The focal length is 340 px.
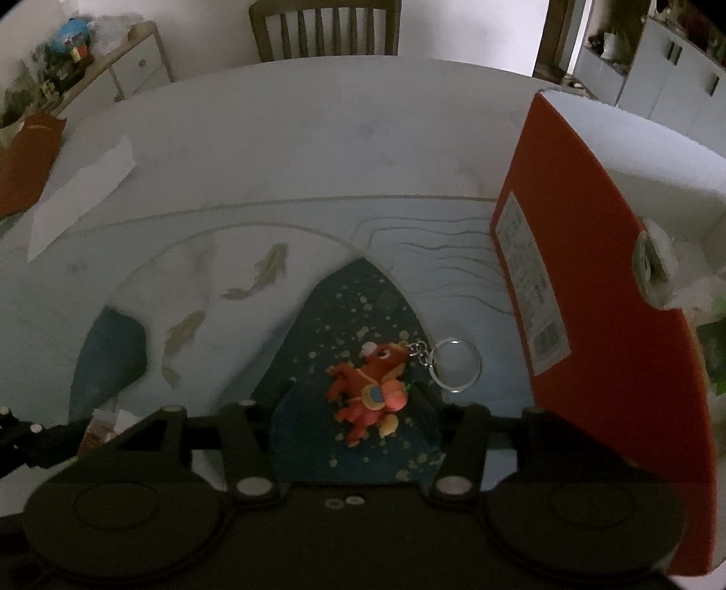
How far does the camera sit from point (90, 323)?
19.4cm

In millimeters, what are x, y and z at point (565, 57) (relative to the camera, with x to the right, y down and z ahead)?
(1706, -2066, 1773)

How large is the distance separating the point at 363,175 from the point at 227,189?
0.358 feet

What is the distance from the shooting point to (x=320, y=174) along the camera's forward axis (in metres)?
0.247

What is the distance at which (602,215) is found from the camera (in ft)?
0.327

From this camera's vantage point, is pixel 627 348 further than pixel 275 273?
No

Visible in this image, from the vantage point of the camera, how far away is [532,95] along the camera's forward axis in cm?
32.3

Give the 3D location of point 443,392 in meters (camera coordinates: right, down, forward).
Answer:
(0.045, 0.043, 0.170)

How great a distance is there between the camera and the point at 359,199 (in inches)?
9.19

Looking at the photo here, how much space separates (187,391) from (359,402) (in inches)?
3.96

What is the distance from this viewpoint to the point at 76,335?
19.0 centimetres

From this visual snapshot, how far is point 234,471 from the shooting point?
0.061 meters

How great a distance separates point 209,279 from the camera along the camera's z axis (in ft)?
0.677

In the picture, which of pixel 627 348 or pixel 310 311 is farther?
pixel 310 311

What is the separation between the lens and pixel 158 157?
0.278 metres

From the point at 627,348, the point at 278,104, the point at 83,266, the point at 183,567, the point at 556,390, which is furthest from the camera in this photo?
the point at 278,104

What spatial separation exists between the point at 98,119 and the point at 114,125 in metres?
0.092

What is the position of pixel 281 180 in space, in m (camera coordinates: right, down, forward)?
(-0.059, -0.100, 0.246)

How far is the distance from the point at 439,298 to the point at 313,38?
3.480ft

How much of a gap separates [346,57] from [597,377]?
45.8 cm

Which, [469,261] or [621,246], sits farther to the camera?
[469,261]

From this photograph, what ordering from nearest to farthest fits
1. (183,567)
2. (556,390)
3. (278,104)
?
(183,567), (556,390), (278,104)

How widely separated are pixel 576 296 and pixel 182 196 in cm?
28.5
